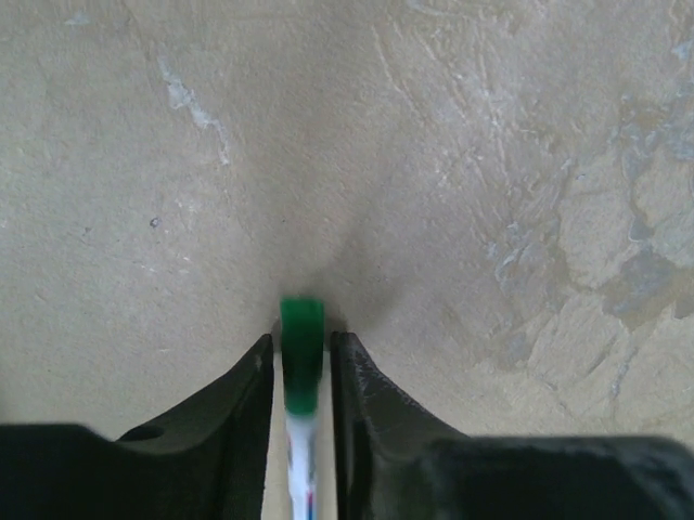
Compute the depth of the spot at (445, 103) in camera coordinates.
12.3 cm
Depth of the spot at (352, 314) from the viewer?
14.8 cm
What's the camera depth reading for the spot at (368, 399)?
9.0 cm
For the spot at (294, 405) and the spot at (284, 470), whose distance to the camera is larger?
the spot at (284, 470)
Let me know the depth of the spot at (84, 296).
13.8 cm
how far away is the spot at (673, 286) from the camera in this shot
15.3 cm
